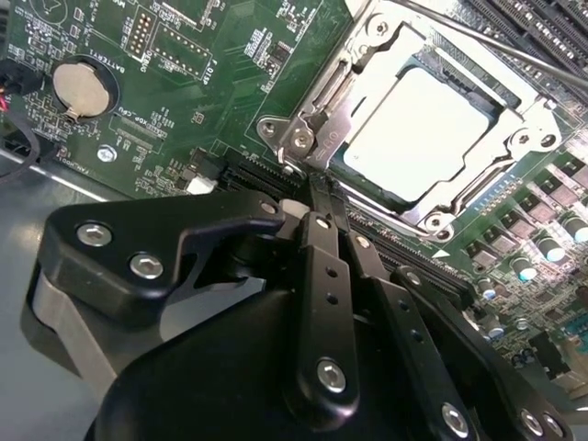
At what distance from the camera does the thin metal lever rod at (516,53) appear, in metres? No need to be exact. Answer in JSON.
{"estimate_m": 0.12}

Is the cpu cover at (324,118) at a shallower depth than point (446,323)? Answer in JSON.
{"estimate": false}

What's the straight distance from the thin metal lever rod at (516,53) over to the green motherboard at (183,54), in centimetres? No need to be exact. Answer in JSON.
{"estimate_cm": 12}

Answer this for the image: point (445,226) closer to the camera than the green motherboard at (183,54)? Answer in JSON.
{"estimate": false}

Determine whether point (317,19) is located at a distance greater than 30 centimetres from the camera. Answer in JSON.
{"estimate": false}

